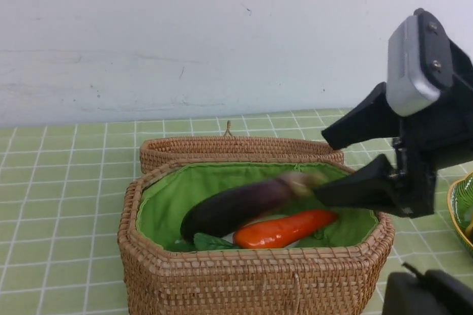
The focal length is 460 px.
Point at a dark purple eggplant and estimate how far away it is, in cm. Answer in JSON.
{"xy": [235, 206], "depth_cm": 49.0}
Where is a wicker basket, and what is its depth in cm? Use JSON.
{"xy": [256, 299], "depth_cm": 41.6}
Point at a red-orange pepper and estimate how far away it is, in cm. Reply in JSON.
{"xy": [284, 228], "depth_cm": 51.2}
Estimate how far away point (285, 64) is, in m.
0.825
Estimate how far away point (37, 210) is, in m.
0.632
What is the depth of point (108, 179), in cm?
69.8
